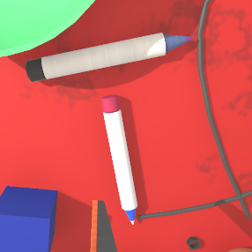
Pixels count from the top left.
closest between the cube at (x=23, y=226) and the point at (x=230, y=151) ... the cube at (x=23, y=226)
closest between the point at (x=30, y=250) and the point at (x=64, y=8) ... the point at (x=64, y=8)
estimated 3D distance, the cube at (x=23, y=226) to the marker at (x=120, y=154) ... 3.2 in
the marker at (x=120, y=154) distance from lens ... 8.5 in
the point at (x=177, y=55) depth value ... 8.4 in
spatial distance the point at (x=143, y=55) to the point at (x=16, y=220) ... 5.4 in
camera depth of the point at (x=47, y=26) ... 6.6 in
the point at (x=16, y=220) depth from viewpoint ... 7.6 in
